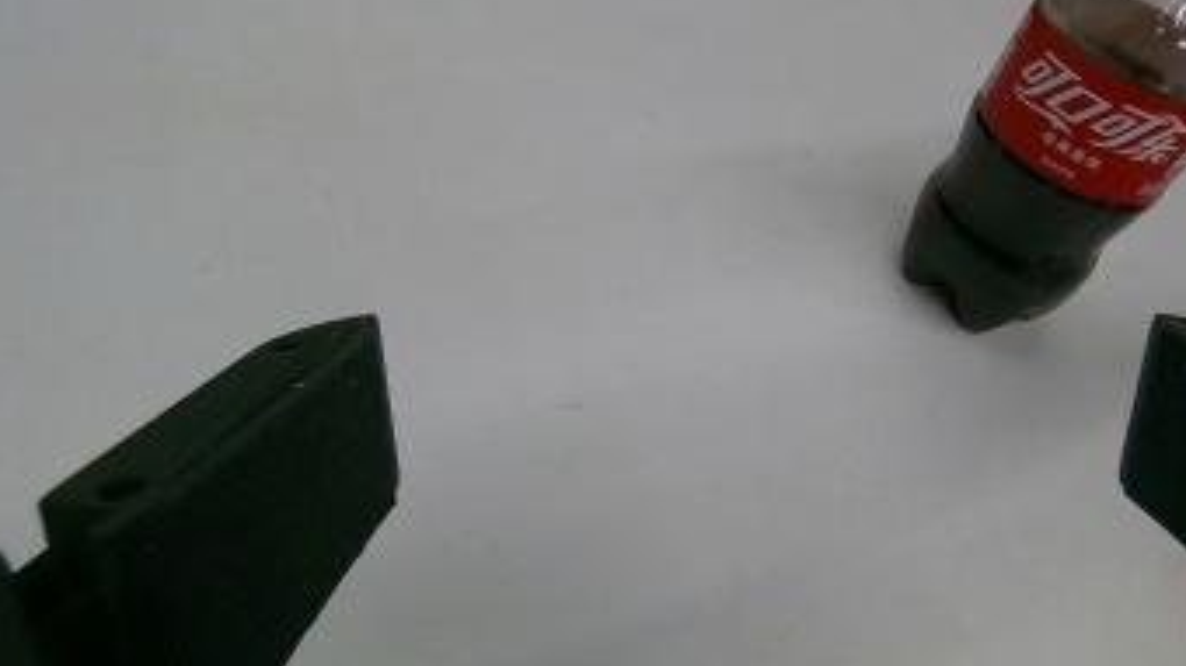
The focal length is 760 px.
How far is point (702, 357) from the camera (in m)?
0.225
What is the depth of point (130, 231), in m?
0.204
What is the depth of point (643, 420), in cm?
20.7
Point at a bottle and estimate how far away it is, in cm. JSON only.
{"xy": [1135, 61], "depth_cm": 18.7}
